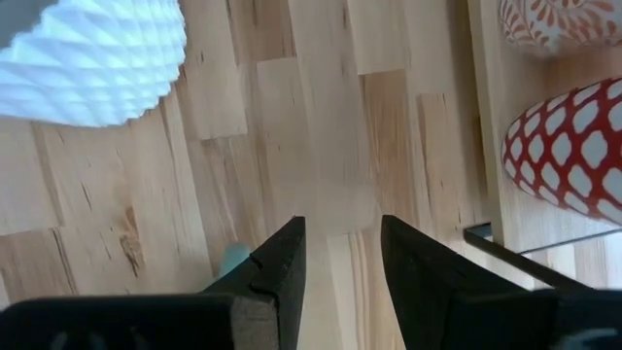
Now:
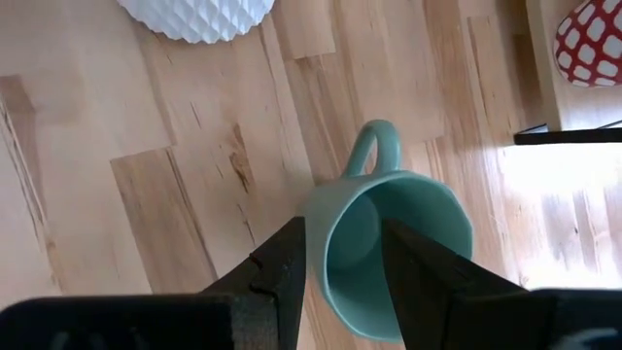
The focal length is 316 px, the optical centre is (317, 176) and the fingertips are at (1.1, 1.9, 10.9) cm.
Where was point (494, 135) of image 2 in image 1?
[437, 229]
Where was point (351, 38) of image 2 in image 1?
[266, 119]
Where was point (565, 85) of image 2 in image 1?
[512, 188]
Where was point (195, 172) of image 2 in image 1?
[82, 252]
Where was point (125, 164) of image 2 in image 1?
[8, 242]
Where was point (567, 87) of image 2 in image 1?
[514, 191]
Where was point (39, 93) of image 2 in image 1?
out of view
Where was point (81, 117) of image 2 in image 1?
out of view
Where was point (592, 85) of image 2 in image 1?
[537, 194]
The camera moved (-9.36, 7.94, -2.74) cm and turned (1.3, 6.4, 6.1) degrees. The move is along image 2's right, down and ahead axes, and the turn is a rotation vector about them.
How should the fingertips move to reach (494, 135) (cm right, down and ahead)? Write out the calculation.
Same point in image 1: (437, 229)
Lens distortion: small
Corrected for the turn = (437, 229) rotated by (-1.3, -6.4, -6.1) degrees = (404, 224)
Disparity in x = 404 - 494 = -90 px
Pixels from centre = 404 - 317 = 87 px
Depth = (focal length · move right - pixels from centre · move ahead) / disparity = (316 · (-9.36) - 87 · (-2.74)) / (-90) = (-2957.76 - (-238.38)) / (-90) = -2719.38 / (-90) = 30.2 cm
Right of the camera ≈ 17.1 cm
Down from the camera ≈ -3.9 cm
From the fingertips = (right, down, depth) - fingertips = (17.1, -3.9, 30.2) - (1.1, 1.9, 10.9) = (16.0, -5.8, 19.3) cm
Between the fingers? no
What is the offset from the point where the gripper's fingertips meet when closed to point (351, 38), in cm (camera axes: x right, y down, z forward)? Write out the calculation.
Same point in image 1: (266, 119)
Lens distortion: small
Corrected for the turn = (266, 119) rotated by (-1.3, -6.4, -6.1) degrees = (224, 133)
Disparity in x = 224 - 351 = -127 px
Pixels from centre = 224 - 317 = -93 px
Depth = (focal length · move right - pixels from centre · move ahead) / disparity = (316 · (-9.36) - (-93) · (-2.74)) / (-127) = (-2957.76 - 254.82) / (-127) = -3212.58 / (-127) = 25.3 cm
Right of the camera = (x - centre x) · depth / focal length = (351 - 317) · 25.3 / 316 = 2.7 cm
Down from the camera = (y - centre y) · depth / focal length = (38 - 176) · 25.3 / 316 = -11.0 cm
From the fingertips = (right, down, depth) - fingertips = (2.7, -11.0, 25.3) - (1.1, 1.9, 10.9) = (1.6, -12.9, 14.4) cm
Between the fingers? no
